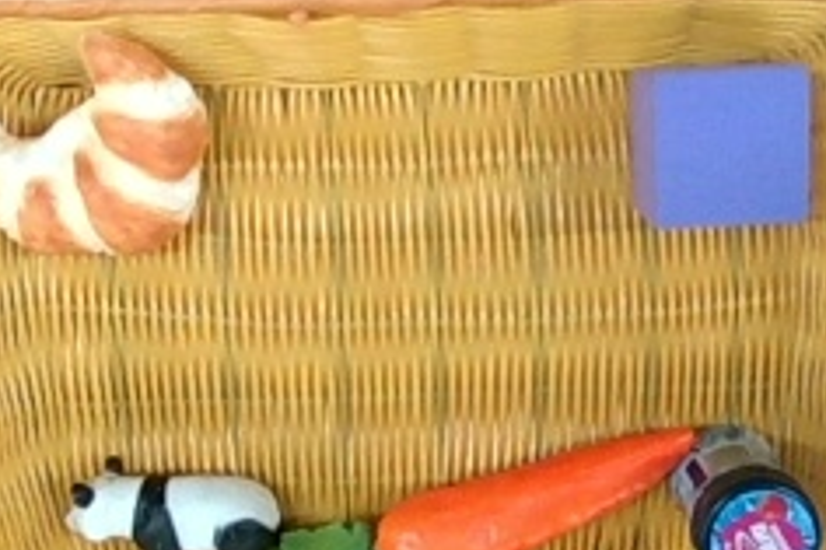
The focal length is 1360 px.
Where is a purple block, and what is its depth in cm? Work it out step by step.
Pixel: (719, 134)
Endpoints: (721, 68), (721, 225)
Size in the image = 225 - 68 = 157 px
Actual size ≈ 6.1 cm
Distance from the camera = focal length * actual size / size in the image = 1360 * 6.1 / 157 = 52.8 cm
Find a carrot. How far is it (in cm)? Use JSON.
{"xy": [453, 530], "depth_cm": 57.0}
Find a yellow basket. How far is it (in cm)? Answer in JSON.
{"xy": [414, 292], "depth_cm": 59.3}
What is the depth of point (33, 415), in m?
0.585
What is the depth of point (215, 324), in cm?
59.3
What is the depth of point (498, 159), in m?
0.586
